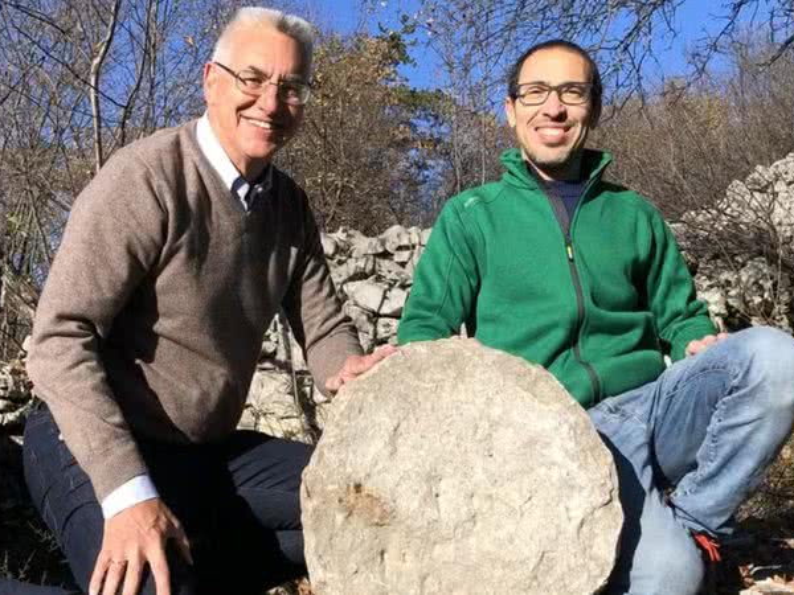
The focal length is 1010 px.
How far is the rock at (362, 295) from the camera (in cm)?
663.7
